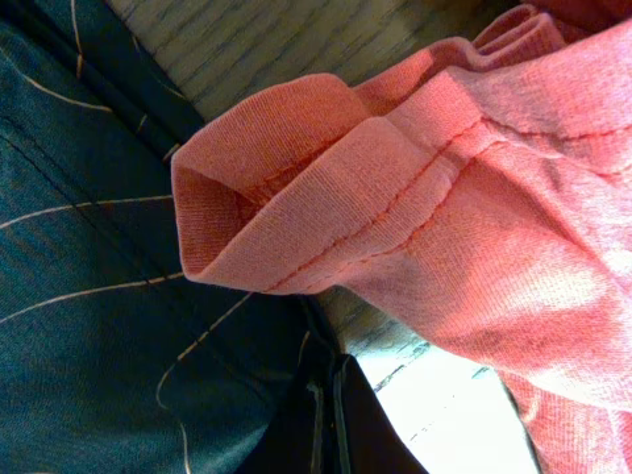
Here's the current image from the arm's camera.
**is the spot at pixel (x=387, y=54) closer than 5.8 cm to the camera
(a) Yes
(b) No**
(b) No

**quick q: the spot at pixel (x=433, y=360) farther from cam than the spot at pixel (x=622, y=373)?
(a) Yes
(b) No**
(a) Yes

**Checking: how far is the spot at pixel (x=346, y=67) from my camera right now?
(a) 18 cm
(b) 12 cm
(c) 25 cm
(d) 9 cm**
(d) 9 cm

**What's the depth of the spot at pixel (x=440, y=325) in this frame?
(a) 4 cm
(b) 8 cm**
(b) 8 cm

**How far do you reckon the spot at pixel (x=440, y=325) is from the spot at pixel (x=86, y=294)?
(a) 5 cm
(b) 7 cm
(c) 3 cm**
(b) 7 cm

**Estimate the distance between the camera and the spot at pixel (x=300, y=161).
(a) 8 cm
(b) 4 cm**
(a) 8 cm

